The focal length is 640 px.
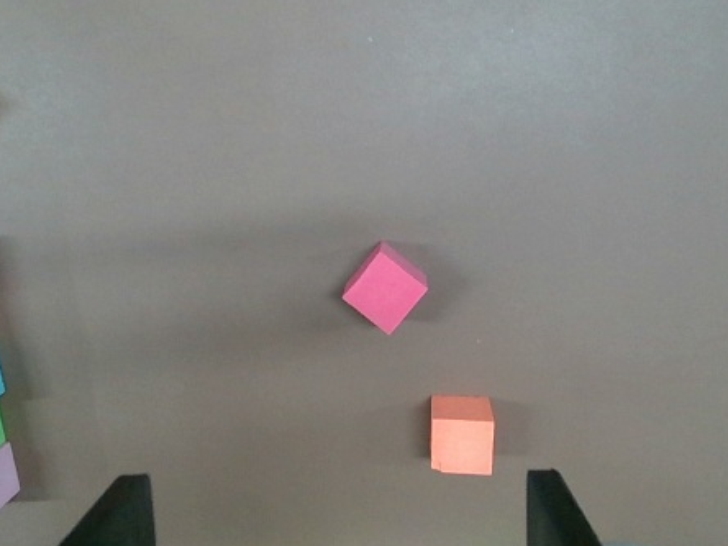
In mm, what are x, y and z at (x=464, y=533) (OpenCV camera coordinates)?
(115, 297, 729)

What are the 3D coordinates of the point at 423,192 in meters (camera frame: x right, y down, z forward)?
(0.061, -0.082, 0.641)

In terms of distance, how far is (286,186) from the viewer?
0.650 meters

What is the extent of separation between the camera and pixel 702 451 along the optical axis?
68.5cm

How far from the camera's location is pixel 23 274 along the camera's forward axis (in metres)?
0.694

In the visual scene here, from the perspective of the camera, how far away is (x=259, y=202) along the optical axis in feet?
2.152

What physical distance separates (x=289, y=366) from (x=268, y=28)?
0.350 meters

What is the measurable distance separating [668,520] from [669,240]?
0.322 meters

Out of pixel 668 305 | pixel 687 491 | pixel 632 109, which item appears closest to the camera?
pixel 632 109

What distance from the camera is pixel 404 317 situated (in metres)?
0.673

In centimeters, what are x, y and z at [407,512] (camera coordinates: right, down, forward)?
(5.0, 27.1, 72.8)

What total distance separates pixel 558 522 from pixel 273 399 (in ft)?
1.982

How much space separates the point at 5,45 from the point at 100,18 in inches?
4.07

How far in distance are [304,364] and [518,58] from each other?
1.267 feet

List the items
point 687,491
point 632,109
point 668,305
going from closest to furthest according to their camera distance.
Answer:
point 632,109 < point 668,305 < point 687,491

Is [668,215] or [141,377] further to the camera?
[141,377]

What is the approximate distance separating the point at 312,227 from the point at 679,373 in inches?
16.47

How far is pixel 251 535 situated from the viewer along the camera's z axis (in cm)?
74.9

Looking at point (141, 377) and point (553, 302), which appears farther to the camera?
point (141, 377)

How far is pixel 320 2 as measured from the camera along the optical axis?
1.987 feet

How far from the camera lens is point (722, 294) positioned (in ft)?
2.110

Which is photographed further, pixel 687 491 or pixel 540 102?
pixel 687 491

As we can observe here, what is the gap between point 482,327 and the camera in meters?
0.670
